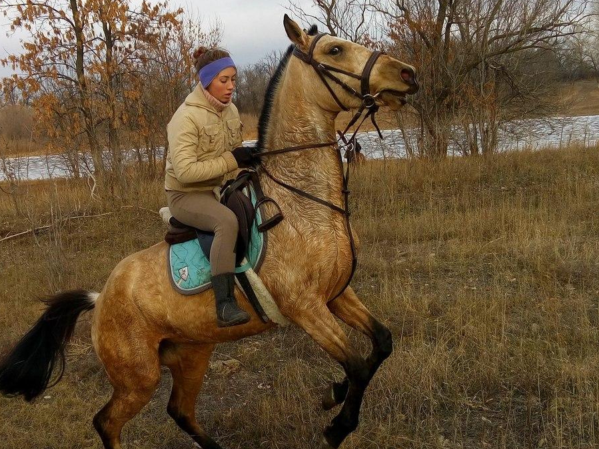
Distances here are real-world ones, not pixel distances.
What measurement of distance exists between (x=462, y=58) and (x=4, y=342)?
13809mm

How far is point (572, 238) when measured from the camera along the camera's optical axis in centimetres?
834

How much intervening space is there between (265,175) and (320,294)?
0.82 metres

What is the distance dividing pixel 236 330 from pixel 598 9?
55.3 feet

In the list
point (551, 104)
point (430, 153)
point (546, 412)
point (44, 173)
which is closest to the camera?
point (546, 412)

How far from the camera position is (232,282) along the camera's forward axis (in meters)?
3.64

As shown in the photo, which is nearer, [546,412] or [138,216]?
[546,412]

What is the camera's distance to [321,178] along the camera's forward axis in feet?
12.5

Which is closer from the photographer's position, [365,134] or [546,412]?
[546,412]

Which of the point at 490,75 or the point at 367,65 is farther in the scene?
the point at 490,75

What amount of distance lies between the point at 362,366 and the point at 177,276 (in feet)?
3.99

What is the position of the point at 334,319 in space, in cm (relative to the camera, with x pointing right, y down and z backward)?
(20, 55, -369)

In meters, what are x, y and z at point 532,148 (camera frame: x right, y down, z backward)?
(5.65, -1.86, -15.64)

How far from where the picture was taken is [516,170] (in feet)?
45.5

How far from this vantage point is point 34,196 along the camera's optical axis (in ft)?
48.7

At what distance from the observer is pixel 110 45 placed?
13864 millimetres

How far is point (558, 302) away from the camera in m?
6.28

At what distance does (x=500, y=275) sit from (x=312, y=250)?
446 centimetres

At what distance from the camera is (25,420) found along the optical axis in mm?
5127

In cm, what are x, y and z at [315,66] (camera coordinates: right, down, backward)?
(9, -92, -369)

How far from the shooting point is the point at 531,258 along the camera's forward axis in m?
7.77

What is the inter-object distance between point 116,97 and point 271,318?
458 inches

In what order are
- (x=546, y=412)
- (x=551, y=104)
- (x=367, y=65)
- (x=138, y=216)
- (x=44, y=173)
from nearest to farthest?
(x=367, y=65) → (x=546, y=412) → (x=138, y=216) → (x=551, y=104) → (x=44, y=173)
